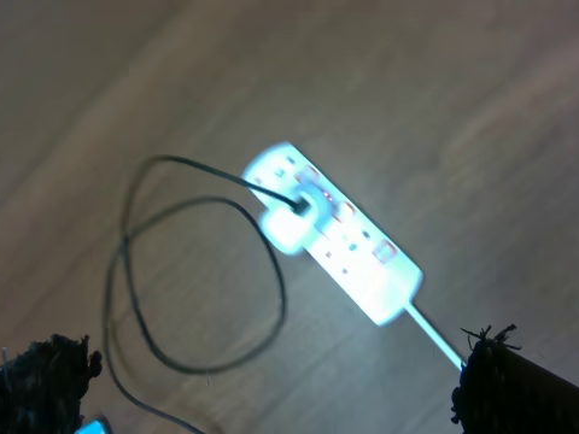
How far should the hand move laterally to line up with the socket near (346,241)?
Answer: 6.3 cm to the right.
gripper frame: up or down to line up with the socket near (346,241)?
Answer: Down.
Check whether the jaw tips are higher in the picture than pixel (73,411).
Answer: Yes.
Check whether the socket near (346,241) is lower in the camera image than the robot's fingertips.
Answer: No.
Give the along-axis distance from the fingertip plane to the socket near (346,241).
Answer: 26.4 cm.
